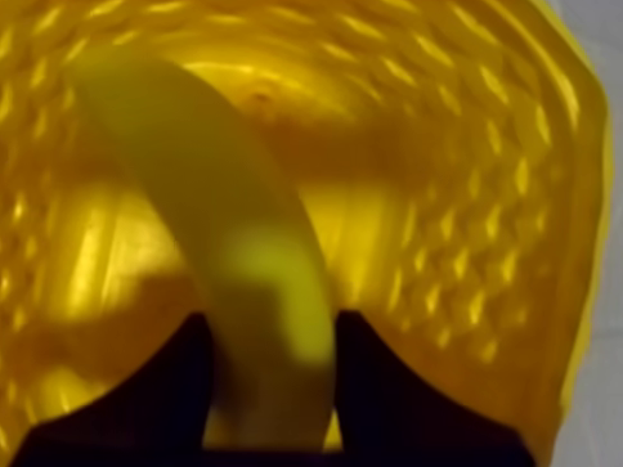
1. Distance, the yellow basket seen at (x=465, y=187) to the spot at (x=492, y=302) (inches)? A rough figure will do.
2 inches.
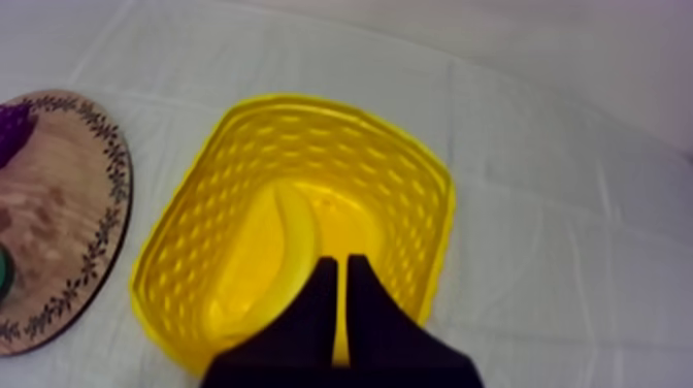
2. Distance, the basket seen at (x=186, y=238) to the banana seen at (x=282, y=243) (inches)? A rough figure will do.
4 inches.
